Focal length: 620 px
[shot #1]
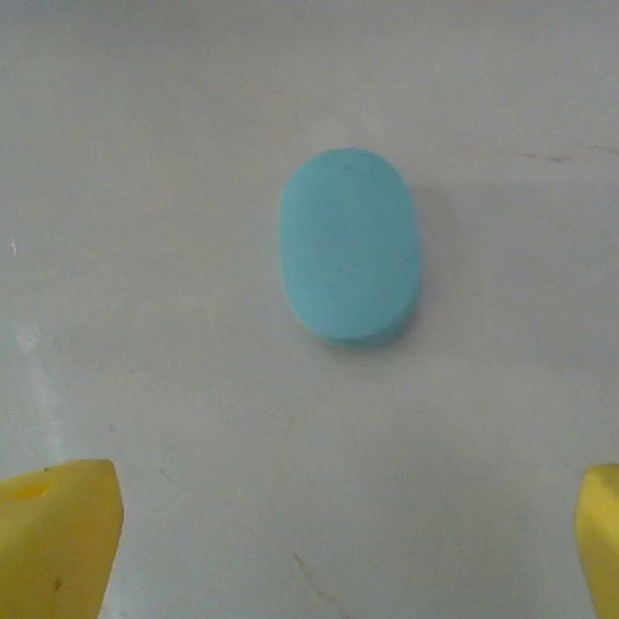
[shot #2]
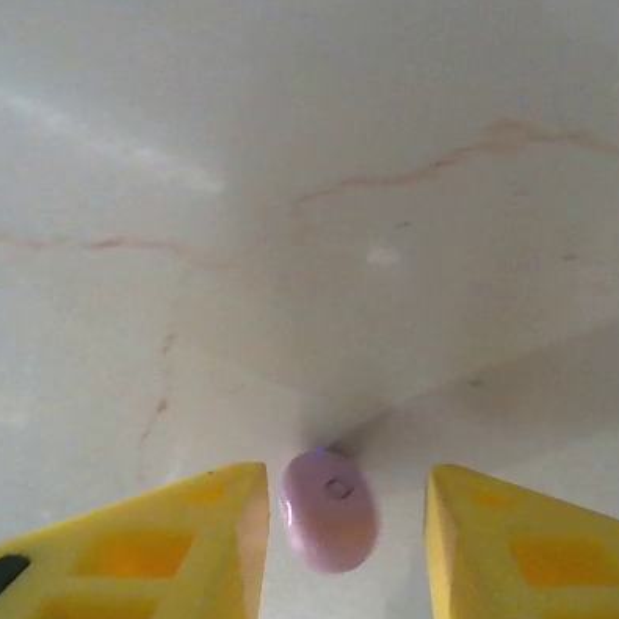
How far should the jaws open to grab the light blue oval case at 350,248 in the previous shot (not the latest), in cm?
4.0 cm
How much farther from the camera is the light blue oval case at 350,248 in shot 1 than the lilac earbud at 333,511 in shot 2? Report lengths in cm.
7.0 cm
